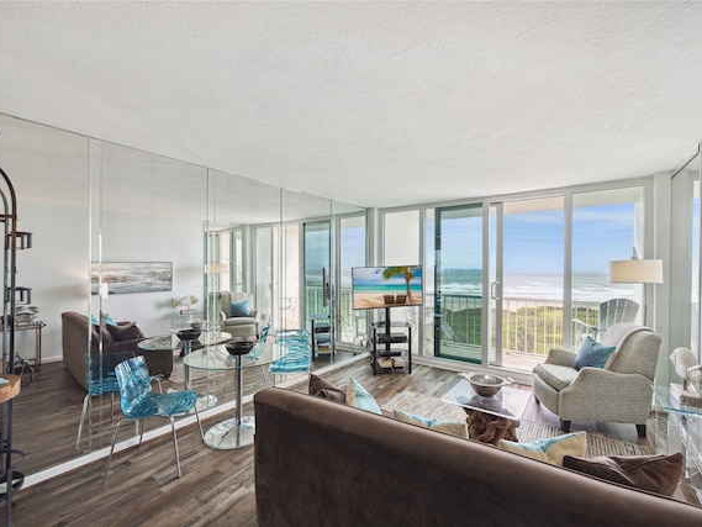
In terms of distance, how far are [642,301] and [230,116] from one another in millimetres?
4359

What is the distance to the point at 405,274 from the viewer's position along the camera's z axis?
463cm

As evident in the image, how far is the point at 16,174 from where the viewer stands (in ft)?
7.28

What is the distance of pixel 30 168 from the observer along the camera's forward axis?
225 centimetres

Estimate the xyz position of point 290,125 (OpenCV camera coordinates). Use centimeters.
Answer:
(-39, -92, 217)

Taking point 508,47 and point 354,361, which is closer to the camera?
point 508,47

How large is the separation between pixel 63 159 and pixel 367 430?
8.97ft

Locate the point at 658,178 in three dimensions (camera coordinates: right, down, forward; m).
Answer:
(3.18, -0.88, 3.16)

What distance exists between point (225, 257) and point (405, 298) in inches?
98.1

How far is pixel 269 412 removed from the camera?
1629mm

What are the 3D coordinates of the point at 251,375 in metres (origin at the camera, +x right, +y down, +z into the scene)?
(-1.19, 1.35, 3.95)

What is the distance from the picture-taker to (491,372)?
4.25m

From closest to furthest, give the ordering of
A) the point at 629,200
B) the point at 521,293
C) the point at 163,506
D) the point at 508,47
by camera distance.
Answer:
1. the point at 508,47
2. the point at 163,506
3. the point at 629,200
4. the point at 521,293

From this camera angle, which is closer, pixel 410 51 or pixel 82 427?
pixel 410 51

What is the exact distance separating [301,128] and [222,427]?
2603 millimetres

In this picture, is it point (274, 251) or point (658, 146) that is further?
point (274, 251)

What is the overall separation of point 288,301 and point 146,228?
1.78m

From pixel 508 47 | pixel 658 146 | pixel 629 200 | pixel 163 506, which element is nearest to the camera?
pixel 508 47

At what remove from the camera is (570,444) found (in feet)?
4.06

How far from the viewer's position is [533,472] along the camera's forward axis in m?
0.99

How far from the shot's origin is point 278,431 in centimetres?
160

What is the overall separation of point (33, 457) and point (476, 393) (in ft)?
10.4

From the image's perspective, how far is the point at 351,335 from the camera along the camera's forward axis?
16.8 feet
